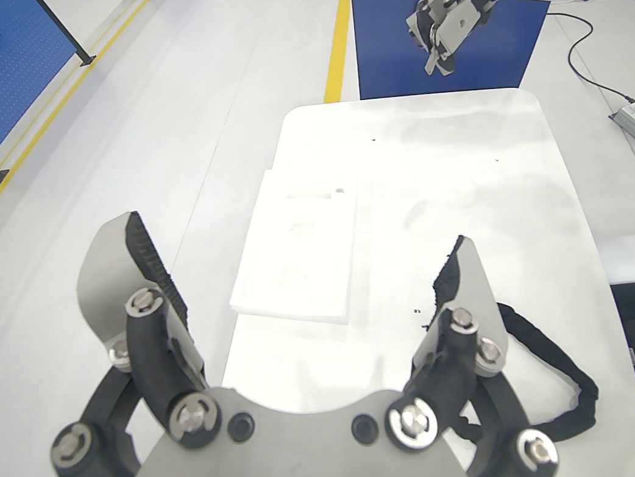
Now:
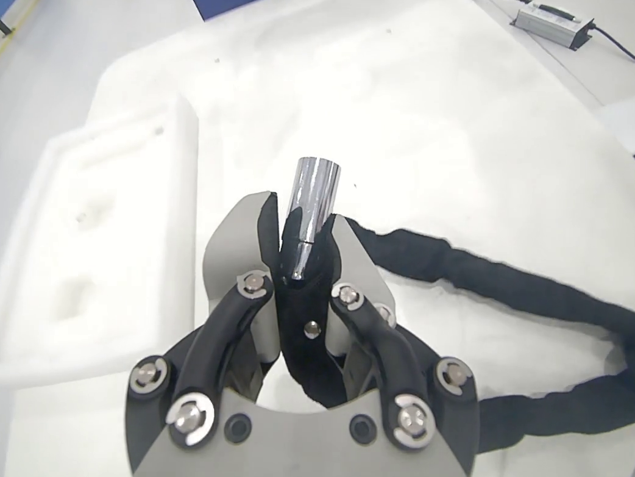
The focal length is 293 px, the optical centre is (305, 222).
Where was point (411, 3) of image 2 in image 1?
[517, 141]
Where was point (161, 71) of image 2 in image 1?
[331, 131]
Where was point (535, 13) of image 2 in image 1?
[634, 116]
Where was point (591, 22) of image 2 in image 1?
out of view
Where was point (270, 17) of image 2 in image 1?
[414, 115]
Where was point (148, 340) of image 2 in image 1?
[338, 311]
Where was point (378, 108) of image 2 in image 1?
[474, 217]
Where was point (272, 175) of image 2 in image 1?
[402, 239]
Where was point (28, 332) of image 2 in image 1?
[262, 286]
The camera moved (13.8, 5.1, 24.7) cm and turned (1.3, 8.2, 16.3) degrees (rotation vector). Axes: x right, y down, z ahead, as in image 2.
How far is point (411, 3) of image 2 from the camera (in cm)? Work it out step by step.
Match in image 1: (517, 141)
Lens distortion: too large to triangulate
Depth by eye ≈ 39.8 cm
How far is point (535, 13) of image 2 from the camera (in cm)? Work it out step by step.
Match in image 1: (634, 116)
Lens distortion: too large to triangulate
Depth by eye ≈ 109.4 cm
